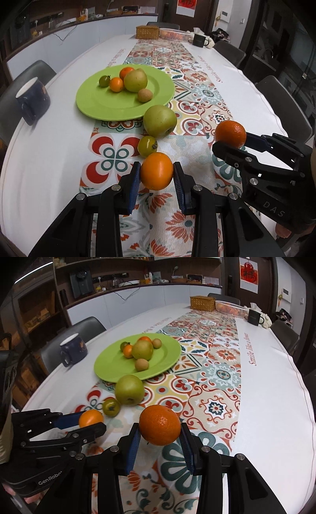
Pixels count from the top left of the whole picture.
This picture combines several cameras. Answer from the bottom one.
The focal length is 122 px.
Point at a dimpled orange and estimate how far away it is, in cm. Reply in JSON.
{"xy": [159, 424], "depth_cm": 9.4}
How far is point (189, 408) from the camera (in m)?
0.19
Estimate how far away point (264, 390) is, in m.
0.19
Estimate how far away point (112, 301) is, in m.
0.86
